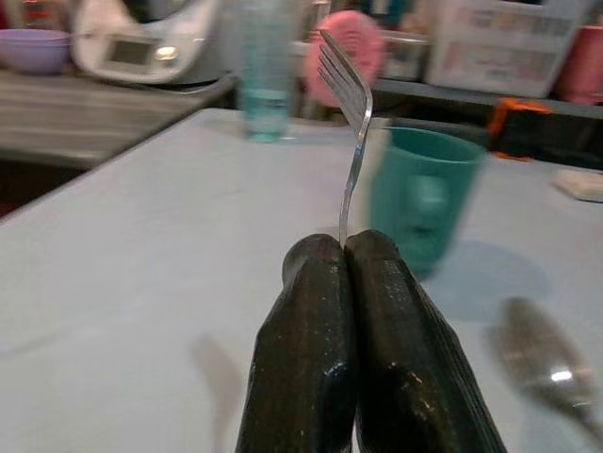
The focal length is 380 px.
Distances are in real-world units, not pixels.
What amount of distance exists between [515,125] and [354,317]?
0.685 meters

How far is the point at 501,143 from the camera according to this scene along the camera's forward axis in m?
0.648

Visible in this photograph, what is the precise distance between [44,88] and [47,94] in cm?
5.0

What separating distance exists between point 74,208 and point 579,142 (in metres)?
0.809

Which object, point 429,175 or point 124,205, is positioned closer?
point 429,175

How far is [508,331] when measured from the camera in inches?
9.58

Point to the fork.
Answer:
[356, 101]

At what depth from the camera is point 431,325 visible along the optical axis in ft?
0.208

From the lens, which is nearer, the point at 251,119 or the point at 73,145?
the point at 73,145

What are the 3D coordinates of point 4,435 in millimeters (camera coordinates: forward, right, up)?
(151, -118, -85)

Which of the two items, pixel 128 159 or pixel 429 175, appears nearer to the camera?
pixel 429 175

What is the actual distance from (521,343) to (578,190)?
0.377 metres

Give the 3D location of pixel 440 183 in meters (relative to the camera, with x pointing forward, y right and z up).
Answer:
(0.241, 0.087, 0.023)

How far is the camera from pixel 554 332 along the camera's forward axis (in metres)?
0.215

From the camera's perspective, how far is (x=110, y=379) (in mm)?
179

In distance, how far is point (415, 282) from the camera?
7.4cm

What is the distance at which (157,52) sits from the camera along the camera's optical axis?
0.791 m

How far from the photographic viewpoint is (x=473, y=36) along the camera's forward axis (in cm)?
67.6
